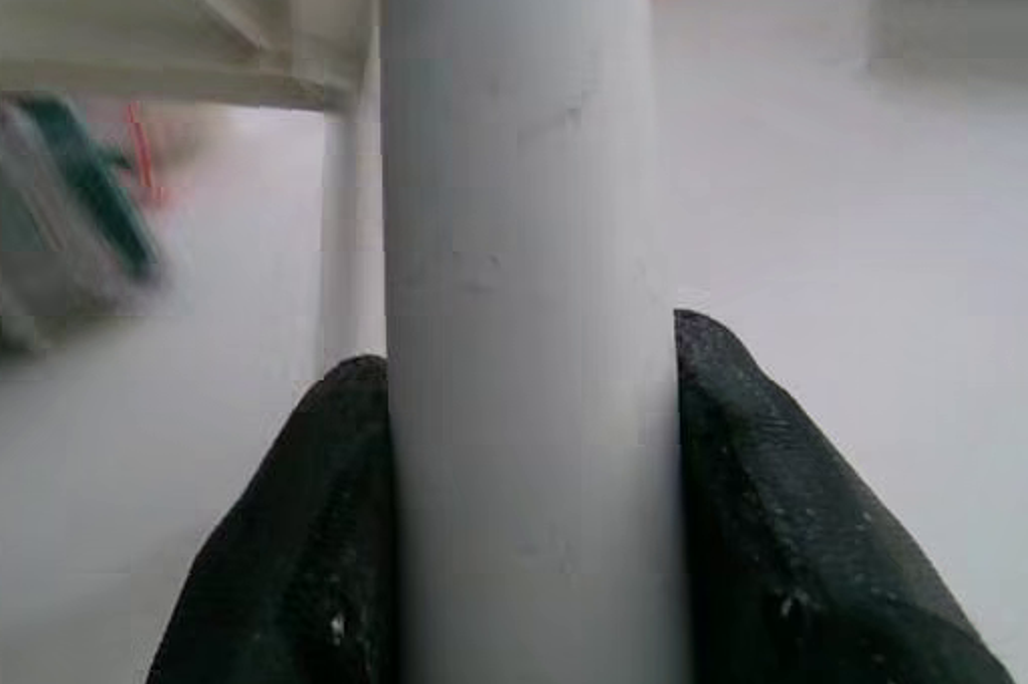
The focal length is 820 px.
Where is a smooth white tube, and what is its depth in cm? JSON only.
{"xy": [526, 274], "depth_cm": 7.2}
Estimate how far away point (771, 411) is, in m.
0.070
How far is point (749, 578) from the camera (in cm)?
6.1
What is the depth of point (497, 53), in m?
0.075
